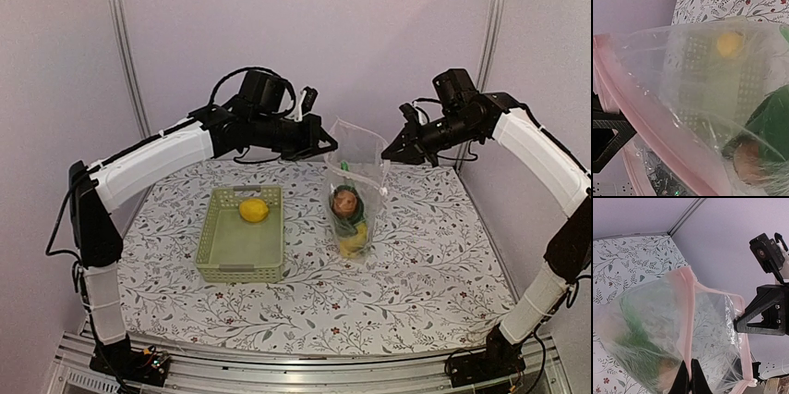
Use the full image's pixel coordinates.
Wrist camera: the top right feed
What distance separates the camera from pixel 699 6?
653 millimetres

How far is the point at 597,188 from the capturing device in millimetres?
522

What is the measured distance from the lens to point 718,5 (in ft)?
1.885

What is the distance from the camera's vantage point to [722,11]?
558 millimetres

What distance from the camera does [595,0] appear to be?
2.250ft

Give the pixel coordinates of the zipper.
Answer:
[665, 157]

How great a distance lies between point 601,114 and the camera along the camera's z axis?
0.510 feet
